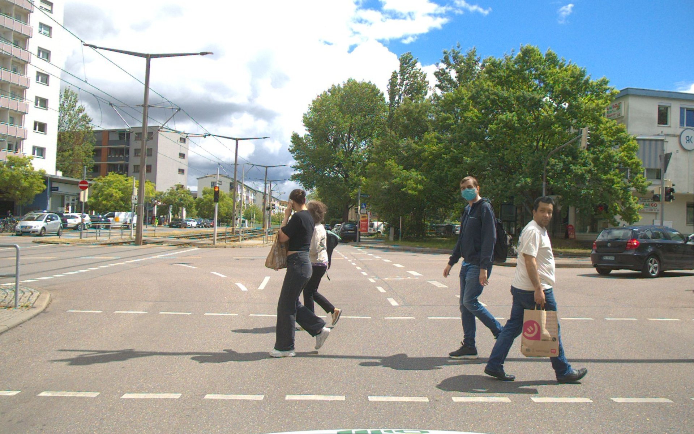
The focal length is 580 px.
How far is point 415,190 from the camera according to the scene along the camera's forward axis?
4158 centimetres

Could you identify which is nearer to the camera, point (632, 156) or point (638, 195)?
point (632, 156)

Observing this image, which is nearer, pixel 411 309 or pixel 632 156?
pixel 411 309

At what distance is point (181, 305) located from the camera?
9.85m

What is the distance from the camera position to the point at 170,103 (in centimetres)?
2864

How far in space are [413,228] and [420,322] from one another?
3927 centimetres

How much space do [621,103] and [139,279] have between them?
3686 centimetres

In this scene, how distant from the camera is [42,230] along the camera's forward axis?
40.2 metres

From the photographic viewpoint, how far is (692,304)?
35.2ft

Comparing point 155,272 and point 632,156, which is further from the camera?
point 632,156

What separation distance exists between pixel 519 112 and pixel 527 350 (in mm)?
33662

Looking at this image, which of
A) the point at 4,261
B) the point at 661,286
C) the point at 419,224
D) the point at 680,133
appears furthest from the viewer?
the point at 419,224

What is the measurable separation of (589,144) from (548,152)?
5.46 metres

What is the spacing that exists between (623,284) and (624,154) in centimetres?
2270

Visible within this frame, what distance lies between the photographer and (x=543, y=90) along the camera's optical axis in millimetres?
36091

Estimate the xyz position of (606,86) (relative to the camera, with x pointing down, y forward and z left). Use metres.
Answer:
(-7.32, 35.43, -15.40)

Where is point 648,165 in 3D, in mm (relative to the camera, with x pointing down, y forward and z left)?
(-3129, 39541, -20016)

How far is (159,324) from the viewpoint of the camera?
815 centimetres

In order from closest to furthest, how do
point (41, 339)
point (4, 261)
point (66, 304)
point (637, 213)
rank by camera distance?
point (41, 339) → point (66, 304) → point (4, 261) → point (637, 213)

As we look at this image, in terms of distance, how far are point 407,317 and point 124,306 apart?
459 cm

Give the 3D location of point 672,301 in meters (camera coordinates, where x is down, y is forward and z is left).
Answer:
(1.60, 11.14, -6.10)

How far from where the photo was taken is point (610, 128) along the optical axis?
120 ft

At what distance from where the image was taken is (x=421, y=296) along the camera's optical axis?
11655 millimetres
